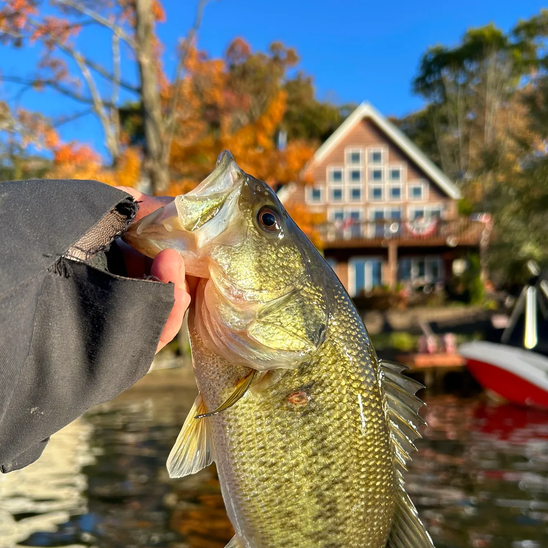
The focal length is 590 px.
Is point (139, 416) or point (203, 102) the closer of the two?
point (139, 416)

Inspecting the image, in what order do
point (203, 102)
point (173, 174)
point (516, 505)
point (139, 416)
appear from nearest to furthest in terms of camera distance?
point (516, 505) → point (139, 416) → point (173, 174) → point (203, 102)

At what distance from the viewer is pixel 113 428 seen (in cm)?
989

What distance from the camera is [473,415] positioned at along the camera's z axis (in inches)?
435

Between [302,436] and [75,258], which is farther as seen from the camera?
[302,436]

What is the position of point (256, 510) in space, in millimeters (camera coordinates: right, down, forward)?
(-49, 684, 1695)

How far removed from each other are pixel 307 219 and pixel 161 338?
1605 centimetres

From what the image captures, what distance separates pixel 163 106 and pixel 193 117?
5.48 ft

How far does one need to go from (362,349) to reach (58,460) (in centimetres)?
739

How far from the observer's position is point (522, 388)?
11.7 m

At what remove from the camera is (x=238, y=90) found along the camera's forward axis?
1431 inches

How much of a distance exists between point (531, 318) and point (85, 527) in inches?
397

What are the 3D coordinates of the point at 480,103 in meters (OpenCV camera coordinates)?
(17.20, -14.19, 49.06)

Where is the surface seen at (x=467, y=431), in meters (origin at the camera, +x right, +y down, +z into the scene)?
(3.20, 2.61, 9.70)

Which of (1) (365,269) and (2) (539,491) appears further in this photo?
(1) (365,269)

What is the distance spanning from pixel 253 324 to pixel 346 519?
0.64 metres

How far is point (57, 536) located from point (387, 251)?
26141 mm

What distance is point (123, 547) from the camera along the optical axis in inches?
208

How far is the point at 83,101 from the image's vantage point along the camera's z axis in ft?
48.8

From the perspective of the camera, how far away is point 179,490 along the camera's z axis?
6782 mm

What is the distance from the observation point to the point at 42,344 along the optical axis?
1332 millimetres

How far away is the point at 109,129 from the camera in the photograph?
55.2 feet

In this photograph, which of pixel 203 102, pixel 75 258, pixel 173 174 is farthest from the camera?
pixel 203 102
